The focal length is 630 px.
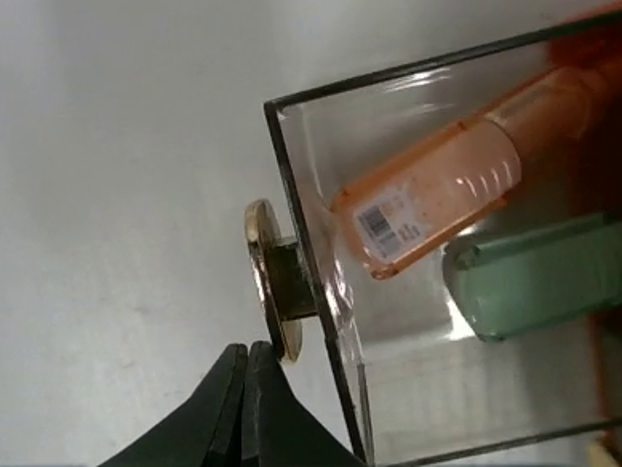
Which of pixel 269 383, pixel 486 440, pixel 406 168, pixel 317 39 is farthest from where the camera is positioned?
pixel 486 440

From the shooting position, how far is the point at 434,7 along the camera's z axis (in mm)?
176

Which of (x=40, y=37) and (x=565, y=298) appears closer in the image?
(x=565, y=298)

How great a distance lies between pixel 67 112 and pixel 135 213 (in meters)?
0.035

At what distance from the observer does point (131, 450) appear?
8.4cm

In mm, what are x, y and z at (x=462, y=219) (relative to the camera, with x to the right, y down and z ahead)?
(36, -3, 154)

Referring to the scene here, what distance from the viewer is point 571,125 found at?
157 mm

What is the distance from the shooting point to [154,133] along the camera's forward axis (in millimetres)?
184

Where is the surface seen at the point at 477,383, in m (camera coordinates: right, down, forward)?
(0.052, 0.047, 0.197)

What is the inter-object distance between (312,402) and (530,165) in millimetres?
97

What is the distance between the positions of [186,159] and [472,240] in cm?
8.4

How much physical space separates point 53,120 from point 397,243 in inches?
4.22

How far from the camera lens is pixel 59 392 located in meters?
0.201

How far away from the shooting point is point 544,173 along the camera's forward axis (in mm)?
163

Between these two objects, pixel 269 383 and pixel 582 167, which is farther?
pixel 582 167

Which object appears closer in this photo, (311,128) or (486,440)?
(311,128)

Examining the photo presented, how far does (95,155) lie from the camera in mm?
186

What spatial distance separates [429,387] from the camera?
197 mm

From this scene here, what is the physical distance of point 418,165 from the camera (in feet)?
0.505

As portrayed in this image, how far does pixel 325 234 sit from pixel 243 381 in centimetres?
5.2

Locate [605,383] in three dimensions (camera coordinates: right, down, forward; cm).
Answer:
(8.7, 4.4, 18.9)

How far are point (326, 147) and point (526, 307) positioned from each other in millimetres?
68

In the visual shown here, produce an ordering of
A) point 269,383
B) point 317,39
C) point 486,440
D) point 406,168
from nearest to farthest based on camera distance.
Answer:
point 269,383, point 406,168, point 317,39, point 486,440
